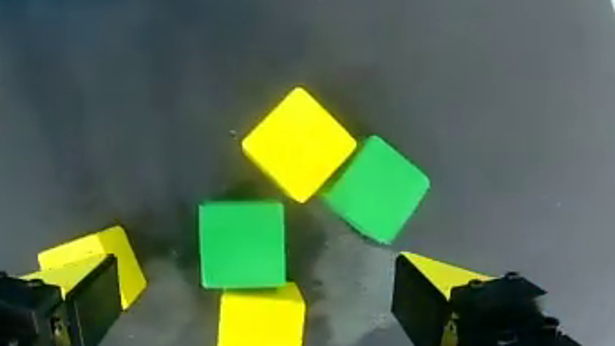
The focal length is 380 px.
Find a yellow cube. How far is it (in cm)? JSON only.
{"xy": [301, 145], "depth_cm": 13.0}
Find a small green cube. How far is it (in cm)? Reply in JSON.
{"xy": [377, 192], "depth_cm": 12.9}
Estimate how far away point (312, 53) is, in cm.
16.4
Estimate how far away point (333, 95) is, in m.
0.162
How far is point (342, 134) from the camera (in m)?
0.131
